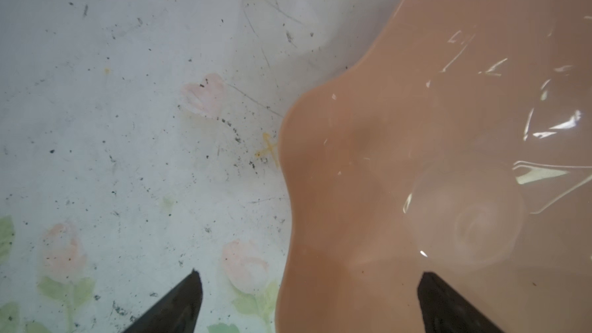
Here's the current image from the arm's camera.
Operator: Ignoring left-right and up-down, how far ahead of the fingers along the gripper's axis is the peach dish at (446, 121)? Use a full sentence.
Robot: The fingertips would come level with the peach dish at (446, 121) after a forward move of 8.3 centimetres.
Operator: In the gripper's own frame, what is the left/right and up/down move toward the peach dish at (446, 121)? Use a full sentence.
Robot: In the gripper's frame, pointing the fingers straight at the peach dish at (446, 121) calls for a shift of 9.1 centimetres to the right and 4.0 centimetres up.
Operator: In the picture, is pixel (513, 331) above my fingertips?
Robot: No.
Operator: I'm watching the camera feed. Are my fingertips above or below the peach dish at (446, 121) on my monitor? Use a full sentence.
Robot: The fingertips appear below the peach dish at (446, 121) in the picture.
